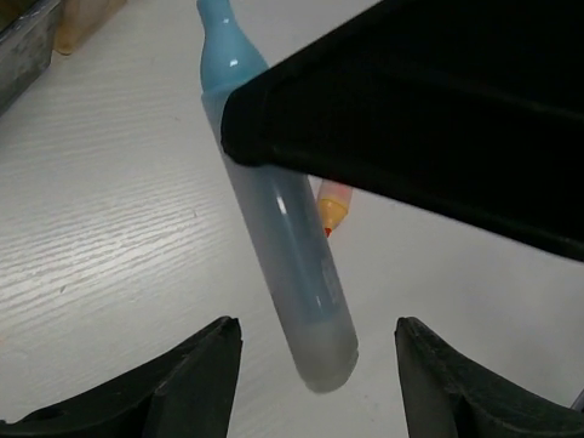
The distance from the fingertips to the orange marker at (x=333, y=200) is twenty centimetres.
